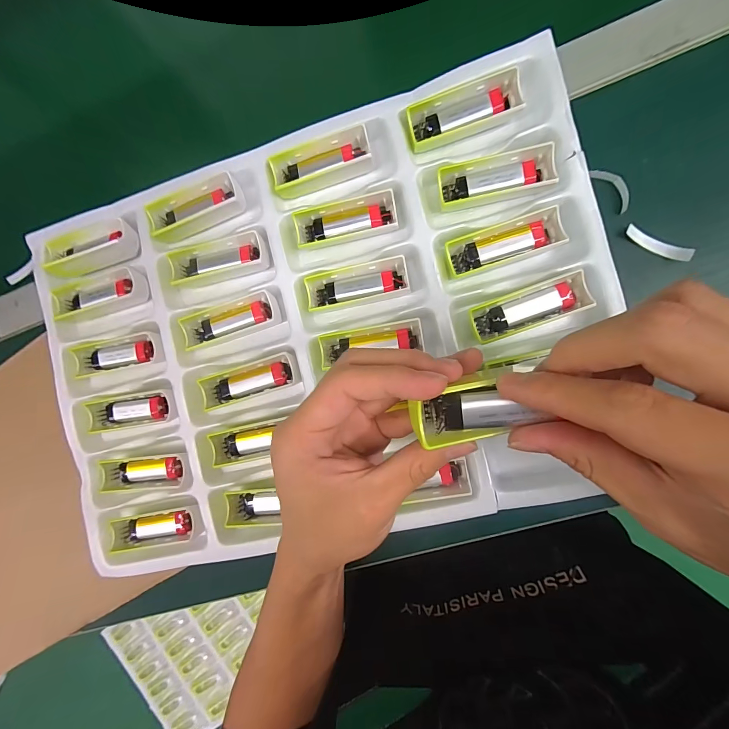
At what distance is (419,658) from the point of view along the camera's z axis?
248mm

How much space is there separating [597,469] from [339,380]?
4.24 inches

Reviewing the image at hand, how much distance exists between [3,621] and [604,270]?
71.5 centimetres

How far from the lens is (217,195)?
29.5 centimetres

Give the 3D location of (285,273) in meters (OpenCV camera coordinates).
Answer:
(-0.063, -0.072, 0.281)

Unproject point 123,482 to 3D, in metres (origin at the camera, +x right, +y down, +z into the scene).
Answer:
(-0.208, 0.102, 0.305)

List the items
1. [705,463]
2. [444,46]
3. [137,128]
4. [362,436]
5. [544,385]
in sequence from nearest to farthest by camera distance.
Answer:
[705,463], [544,385], [362,436], [137,128], [444,46]

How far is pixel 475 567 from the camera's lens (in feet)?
1.027

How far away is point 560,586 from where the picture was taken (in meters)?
0.273

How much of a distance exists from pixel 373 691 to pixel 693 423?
0.248 meters

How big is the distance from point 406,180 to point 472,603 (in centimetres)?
33.4

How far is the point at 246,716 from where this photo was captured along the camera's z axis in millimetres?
240

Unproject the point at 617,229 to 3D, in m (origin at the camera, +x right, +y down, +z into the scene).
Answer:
(0.186, -0.099, 0.260)

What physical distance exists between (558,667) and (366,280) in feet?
0.926

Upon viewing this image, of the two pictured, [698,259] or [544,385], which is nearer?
[544,385]

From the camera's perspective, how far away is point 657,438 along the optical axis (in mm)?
106

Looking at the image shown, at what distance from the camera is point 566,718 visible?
0.616 ft

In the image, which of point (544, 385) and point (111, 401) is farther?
point (111, 401)

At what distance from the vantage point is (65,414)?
1.037 feet

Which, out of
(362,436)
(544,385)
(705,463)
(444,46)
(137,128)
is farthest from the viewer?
(444,46)

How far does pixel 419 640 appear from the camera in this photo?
26.3cm

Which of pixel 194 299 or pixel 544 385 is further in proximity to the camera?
pixel 194 299

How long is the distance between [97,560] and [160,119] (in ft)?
2.882
